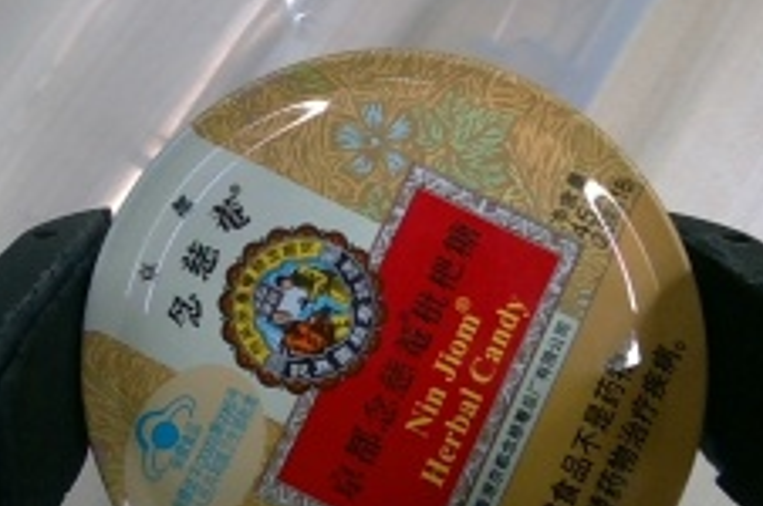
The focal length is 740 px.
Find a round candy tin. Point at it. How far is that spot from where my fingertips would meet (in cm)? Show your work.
Where the fingertips would meet: pixel (376, 258), depth: about 11.4 cm
Round candy tin: pixel (396, 379), depth: about 7.8 cm
Forward = object depth - fingertip depth = 7.8 - 11.4 = -3.6 cm
Right of the fingertips: about -0.1 cm
Down from the fingertips: about 1.1 cm
Straight-line distance = sqrt(forward^2 + right^2 + down^2) = sqrt((-3.6)^2 + (-0.1)^2 + 1.1^2) = 3.8 cm
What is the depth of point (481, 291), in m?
0.08
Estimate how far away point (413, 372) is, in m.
0.08
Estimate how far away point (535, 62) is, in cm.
23.6
